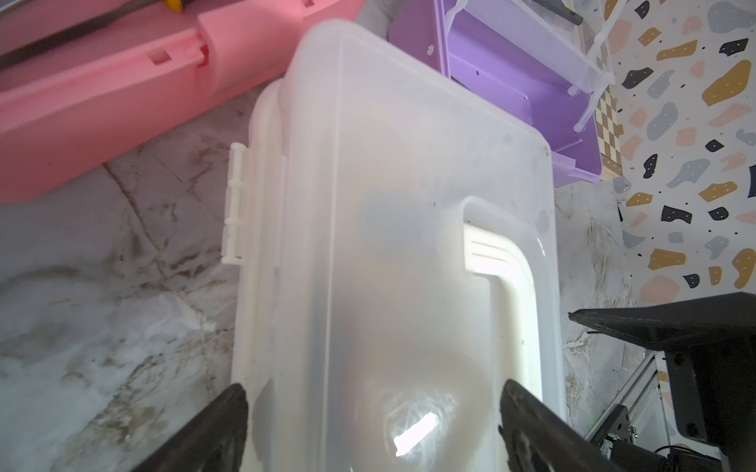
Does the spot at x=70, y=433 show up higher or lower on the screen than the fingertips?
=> lower
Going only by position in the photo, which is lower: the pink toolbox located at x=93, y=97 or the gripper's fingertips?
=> the gripper's fingertips
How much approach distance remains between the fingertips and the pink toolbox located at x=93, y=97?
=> 43 millimeters
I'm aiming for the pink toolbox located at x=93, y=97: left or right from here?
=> left
